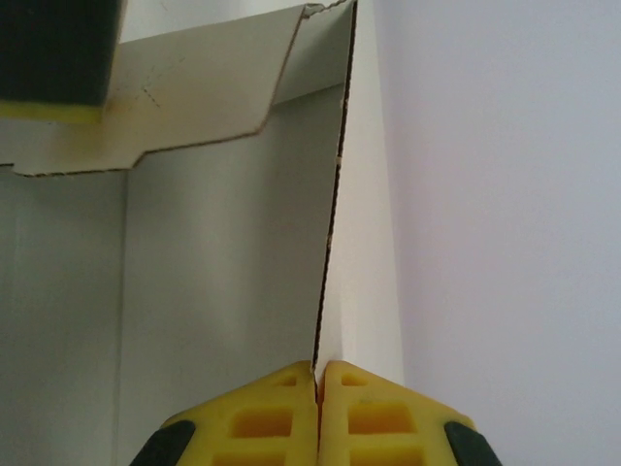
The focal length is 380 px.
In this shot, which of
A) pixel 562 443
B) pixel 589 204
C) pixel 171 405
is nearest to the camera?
pixel 171 405

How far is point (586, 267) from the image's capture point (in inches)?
19.01

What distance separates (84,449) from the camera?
0.134 meters

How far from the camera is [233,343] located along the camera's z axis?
145mm

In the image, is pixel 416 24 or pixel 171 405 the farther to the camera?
pixel 416 24

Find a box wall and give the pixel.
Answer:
(364, 243)

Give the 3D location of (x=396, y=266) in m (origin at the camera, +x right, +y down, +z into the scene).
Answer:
(0.135, 0.054, 0.611)

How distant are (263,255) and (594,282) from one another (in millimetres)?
512

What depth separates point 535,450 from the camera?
1.941 ft

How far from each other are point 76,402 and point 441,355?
1.938 ft

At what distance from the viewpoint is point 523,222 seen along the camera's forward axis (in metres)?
0.505

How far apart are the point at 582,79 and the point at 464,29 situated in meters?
0.149

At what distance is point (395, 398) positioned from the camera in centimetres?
7.2

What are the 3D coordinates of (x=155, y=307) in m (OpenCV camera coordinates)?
(-0.062, 0.030, 0.150)

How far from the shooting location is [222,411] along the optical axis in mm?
68

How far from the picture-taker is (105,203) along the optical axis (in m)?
0.143

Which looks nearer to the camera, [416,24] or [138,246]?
[138,246]
